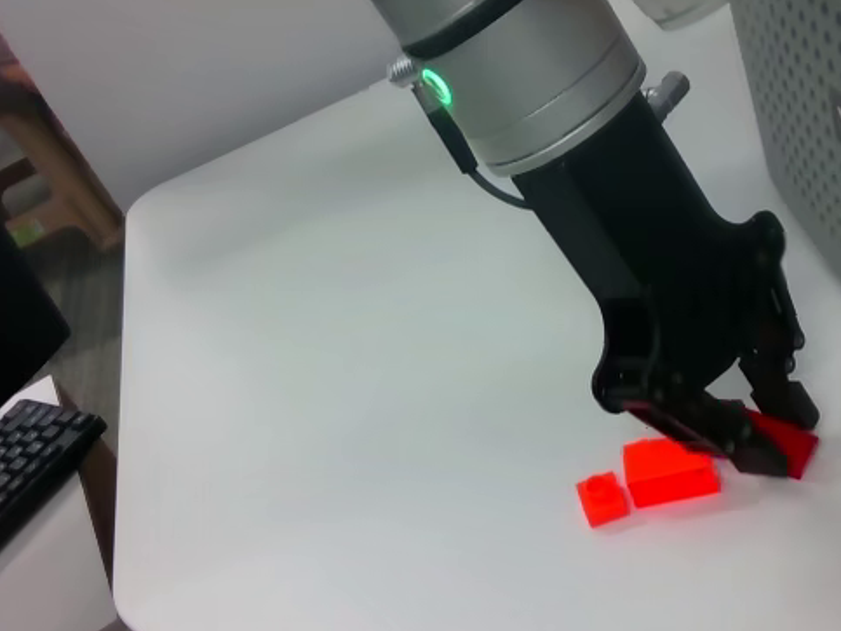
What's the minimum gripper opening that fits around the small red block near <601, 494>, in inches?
About 0.6 inches.

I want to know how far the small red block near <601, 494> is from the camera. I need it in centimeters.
About 39.6 centimeters.

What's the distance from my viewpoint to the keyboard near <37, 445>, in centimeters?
About 92.1 centimeters.

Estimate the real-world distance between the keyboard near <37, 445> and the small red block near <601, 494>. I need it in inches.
About 26.5 inches.

